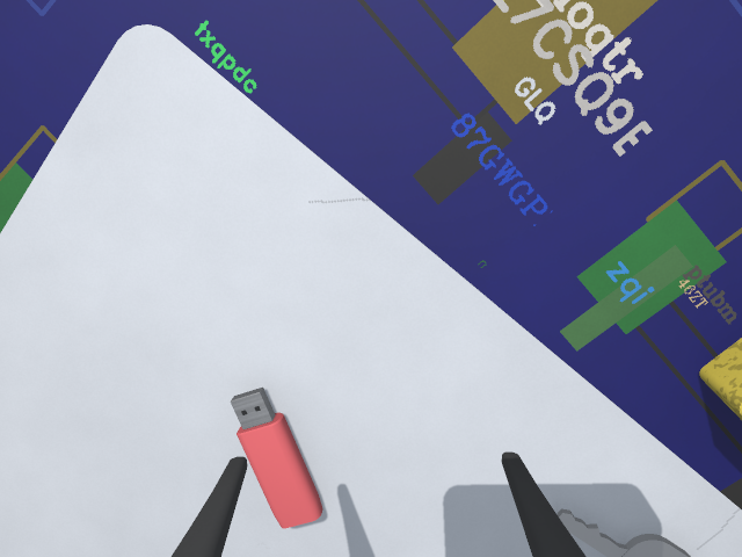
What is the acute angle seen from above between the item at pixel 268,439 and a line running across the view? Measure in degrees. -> 70
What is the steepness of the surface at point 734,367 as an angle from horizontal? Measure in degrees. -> 90
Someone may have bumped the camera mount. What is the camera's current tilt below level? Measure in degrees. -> 74
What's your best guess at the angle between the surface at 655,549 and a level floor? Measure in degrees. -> 0
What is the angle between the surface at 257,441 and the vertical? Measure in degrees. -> 90
